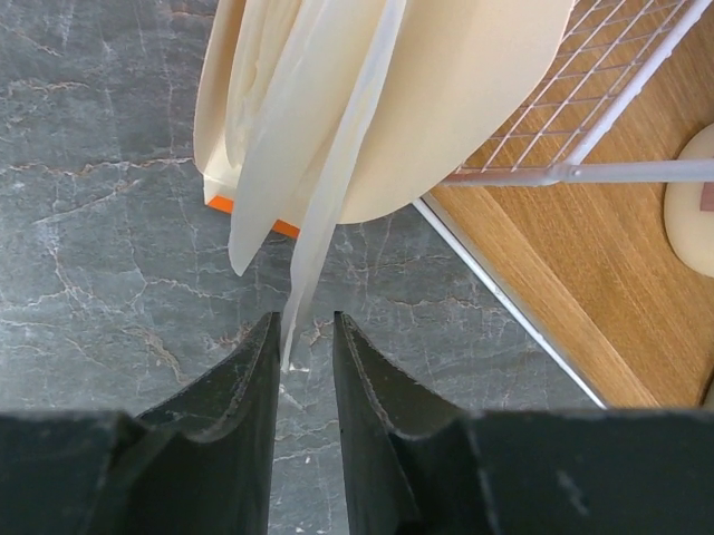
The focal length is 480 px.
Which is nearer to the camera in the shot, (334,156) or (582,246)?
(334,156)

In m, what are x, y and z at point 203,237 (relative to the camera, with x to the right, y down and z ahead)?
(-0.056, -0.011, 0.169)

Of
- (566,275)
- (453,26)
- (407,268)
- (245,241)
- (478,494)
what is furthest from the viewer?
(566,275)

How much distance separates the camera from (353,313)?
0.199 metres

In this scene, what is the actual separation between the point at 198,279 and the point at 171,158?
0.043 meters

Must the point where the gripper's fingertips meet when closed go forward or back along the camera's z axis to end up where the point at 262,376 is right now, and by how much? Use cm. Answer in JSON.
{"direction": "back", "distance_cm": 5.3}

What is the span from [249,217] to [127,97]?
2.51 inches

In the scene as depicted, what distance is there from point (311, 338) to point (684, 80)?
0.209 metres

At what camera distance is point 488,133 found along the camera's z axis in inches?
4.44

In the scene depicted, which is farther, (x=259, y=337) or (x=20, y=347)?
(x=20, y=347)

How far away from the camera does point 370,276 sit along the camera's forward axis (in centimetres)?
20.0

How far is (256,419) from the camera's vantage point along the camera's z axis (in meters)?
0.075

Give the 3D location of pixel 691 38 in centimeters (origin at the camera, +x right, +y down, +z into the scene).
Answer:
(15.2, -10.5, 23.3)

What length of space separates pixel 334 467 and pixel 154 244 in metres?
0.121

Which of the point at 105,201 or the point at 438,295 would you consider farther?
the point at 438,295

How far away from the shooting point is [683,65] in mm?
234

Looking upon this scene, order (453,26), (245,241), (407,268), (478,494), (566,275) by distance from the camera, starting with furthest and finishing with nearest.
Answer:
(566,275), (407,268), (245,241), (453,26), (478,494)

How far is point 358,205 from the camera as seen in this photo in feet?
0.459

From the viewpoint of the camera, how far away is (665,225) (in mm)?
243

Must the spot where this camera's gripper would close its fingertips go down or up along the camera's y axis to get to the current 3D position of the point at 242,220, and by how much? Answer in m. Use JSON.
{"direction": "up", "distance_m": 0.032}

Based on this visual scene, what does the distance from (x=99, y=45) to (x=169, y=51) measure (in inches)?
0.84

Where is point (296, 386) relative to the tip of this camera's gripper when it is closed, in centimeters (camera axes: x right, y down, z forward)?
(-0.9, 3.0, 4.5)

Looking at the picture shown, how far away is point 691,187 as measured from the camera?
0.746 ft

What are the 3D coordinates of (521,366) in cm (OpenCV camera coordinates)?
(7.9, 4.8, 24.2)

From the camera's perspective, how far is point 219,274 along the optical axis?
0.569 ft

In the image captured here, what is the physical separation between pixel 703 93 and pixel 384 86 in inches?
8.18

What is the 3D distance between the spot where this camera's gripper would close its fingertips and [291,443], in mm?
74
